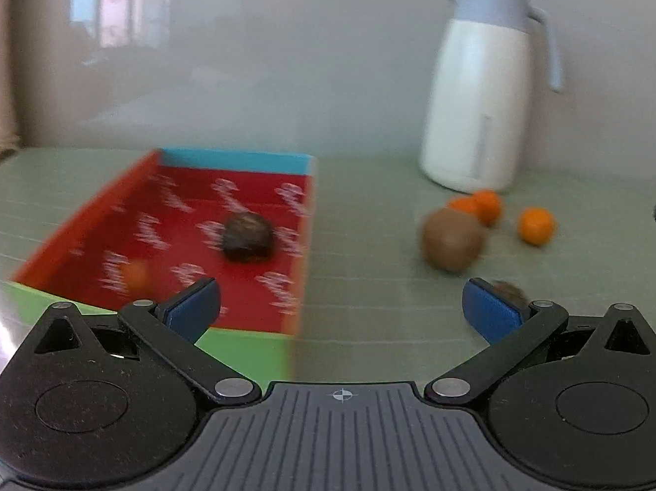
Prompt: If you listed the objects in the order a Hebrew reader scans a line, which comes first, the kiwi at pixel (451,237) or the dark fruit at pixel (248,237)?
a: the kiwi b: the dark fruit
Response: a: the kiwi

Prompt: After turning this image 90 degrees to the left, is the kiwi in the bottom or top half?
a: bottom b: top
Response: b: top

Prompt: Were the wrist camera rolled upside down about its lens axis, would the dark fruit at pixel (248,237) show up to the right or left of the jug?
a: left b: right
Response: b: right

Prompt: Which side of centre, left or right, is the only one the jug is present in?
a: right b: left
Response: a: right

